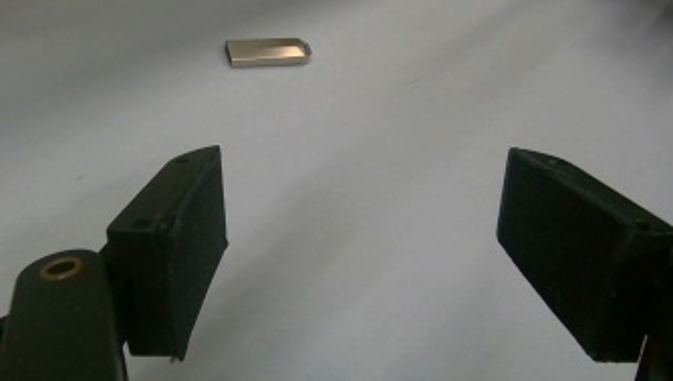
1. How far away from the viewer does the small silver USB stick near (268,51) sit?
18.8 cm.
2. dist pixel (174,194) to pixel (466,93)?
17.9 cm.
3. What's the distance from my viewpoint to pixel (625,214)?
7.4 cm.
